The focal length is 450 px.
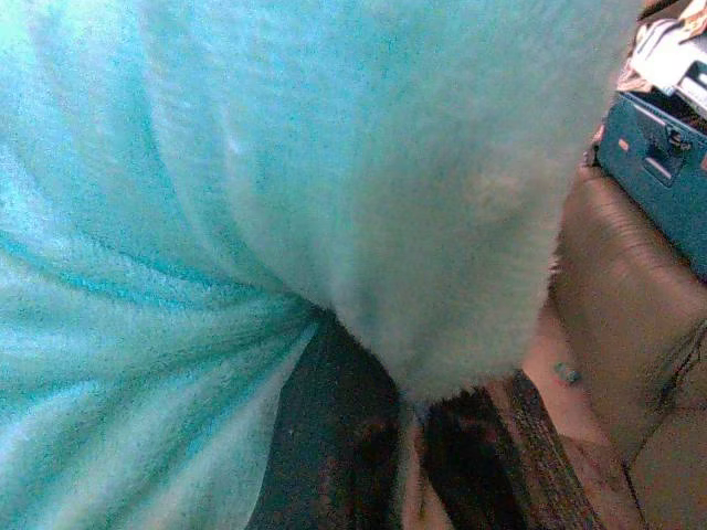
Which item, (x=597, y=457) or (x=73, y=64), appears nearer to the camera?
(x=73, y=64)

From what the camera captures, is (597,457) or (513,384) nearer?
(513,384)

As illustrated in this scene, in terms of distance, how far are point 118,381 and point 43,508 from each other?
0.077 ft

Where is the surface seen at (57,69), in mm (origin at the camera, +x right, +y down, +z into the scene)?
(-44, -29, 66)

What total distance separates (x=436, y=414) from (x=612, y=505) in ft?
3.311

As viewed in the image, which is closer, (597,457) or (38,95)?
(38,95)

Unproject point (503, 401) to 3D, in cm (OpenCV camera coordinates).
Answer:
(2.2, 2.0, 6.4)

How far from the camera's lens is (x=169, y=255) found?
7.6 centimetres

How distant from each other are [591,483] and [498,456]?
1.011 metres

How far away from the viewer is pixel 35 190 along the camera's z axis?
76mm

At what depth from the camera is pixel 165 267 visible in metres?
0.078

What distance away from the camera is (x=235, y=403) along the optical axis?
8.5 centimetres

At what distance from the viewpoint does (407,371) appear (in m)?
0.067

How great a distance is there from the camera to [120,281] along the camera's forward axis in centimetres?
7.8

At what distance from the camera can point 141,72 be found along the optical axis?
6.0 cm

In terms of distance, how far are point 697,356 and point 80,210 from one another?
760 mm

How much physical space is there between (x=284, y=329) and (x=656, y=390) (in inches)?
31.52

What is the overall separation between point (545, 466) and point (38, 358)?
0.086 m

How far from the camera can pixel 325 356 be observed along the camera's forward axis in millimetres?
71

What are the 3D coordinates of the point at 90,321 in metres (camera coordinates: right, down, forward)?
(-0.047, 0.011, 0.079)

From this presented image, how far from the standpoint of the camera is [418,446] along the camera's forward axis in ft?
0.229
